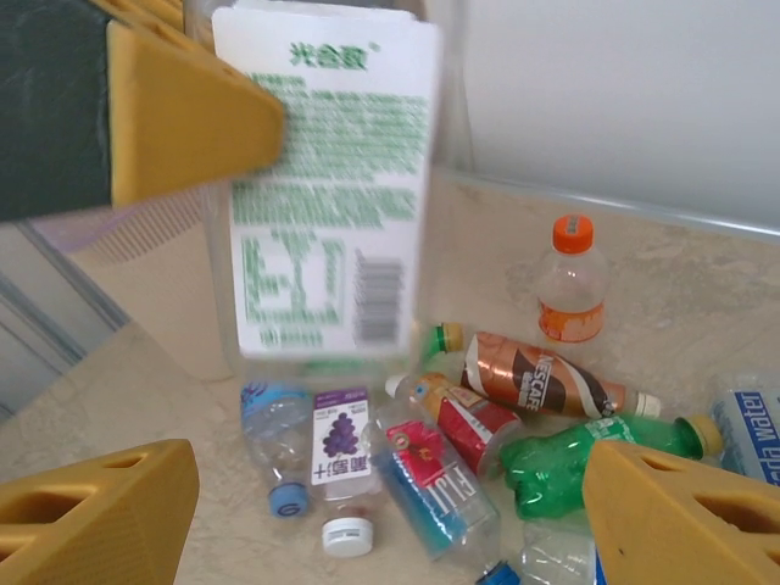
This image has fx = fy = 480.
Comparing the loose white cap @ (349, 534) and the held bottle @ (330, 184), the smaller distance from the camera belongs to the held bottle.
For the brown Nescafe bottle @ (541, 374), the width is 0.047 meters.
The true length of the brown Nescafe bottle @ (541, 374), not its pixel size, is 0.147 meters.
Looking through the camera, the brown Nescafe bottle @ (541, 374) is about 0.410 meters away.
The distance of the held bottle @ (330, 184) from the brown Nescafe bottle @ (541, 374) is about 0.332 meters.
